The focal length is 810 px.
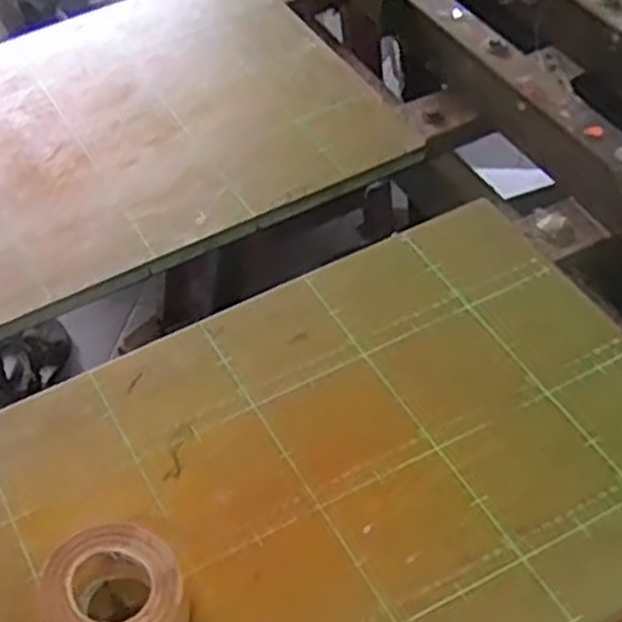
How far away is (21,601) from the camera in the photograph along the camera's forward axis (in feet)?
1.709

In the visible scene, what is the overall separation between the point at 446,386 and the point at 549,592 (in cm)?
17.5

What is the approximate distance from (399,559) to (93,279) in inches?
14.31

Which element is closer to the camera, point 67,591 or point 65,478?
point 67,591

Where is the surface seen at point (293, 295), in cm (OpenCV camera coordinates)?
(-1.6, -1.2, 70.4)

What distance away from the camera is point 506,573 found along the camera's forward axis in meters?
0.553

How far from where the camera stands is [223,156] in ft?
2.718

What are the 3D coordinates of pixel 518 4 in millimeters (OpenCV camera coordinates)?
(228, -337, 1000)

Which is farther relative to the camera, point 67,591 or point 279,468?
point 279,468

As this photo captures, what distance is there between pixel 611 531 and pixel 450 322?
208 mm

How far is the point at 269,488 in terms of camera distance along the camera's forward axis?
0.582 metres

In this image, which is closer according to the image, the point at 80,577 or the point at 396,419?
the point at 80,577

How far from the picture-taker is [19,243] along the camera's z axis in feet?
2.435

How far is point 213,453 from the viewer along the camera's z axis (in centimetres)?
60.6

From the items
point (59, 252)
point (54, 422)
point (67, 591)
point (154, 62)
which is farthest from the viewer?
point (154, 62)

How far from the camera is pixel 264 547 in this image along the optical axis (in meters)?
0.557

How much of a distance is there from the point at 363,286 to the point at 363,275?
12 millimetres

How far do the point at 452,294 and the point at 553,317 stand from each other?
0.274 feet

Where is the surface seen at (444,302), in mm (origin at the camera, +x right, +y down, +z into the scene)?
(111, -5, 704)

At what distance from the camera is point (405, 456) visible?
0.610 meters

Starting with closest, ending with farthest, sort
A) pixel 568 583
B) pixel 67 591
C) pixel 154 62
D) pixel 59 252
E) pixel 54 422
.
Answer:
pixel 67 591
pixel 568 583
pixel 54 422
pixel 59 252
pixel 154 62

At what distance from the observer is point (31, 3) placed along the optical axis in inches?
82.51

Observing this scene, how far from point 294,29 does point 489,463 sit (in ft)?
2.004
